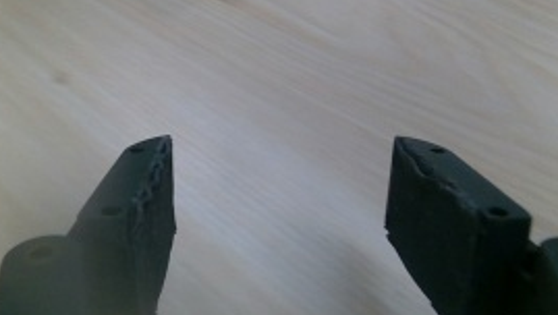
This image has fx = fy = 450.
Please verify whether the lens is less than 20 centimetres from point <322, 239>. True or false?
true
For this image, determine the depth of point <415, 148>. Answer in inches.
3.8 inches
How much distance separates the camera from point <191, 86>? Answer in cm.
16.8 centimetres
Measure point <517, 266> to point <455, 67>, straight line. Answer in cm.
11.1 centimetres
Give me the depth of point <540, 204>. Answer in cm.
14.3 centimetres
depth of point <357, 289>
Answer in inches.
5.2 inches
